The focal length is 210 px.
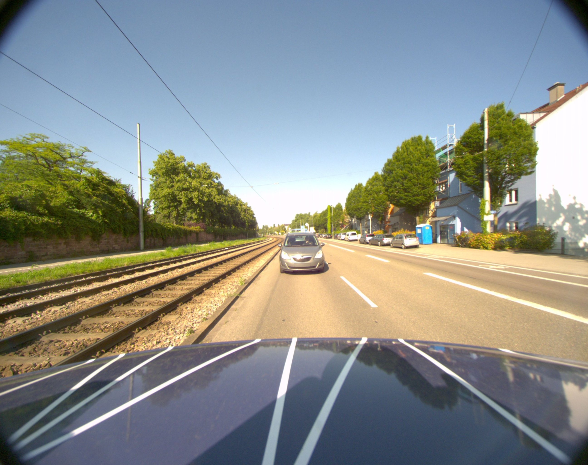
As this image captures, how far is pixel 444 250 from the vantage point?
17.6 metres

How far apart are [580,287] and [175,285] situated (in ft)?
41.1

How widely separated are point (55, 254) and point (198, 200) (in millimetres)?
22597

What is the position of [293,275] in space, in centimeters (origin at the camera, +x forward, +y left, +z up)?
(825, 8, -160)

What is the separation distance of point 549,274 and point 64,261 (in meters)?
24.2

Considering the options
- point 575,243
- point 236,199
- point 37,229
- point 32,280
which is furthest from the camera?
point 236,199

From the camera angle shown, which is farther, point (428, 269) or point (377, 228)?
point (377, 228)

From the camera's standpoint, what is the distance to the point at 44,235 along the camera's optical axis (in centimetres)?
1153

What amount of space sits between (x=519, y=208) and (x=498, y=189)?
3153 mm

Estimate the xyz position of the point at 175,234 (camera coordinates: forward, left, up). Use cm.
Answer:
(2534, 1471, 4)

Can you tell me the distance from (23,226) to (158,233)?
1114 cm

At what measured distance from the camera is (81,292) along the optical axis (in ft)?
21.8

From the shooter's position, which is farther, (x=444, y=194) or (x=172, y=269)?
(x=444, y=194)

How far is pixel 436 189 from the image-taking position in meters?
24.1

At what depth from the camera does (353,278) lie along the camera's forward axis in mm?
7371

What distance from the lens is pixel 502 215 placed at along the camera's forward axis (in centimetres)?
1818

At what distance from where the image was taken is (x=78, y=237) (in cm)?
1358

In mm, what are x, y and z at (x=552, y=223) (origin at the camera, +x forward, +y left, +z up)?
(15592, -19443, 843)

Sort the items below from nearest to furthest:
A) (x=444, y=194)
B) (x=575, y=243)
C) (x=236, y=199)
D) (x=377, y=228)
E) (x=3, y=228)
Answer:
(x=3, y=228)
(x=575, y=243)
(x=444, y=194)
(x=377, y=228)
(x=236, y=199)

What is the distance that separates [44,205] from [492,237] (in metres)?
29.3

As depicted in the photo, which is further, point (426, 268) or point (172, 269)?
point (172, 269)

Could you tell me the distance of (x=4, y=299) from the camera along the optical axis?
5736 millimetres

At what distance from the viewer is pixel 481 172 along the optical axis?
17.3m
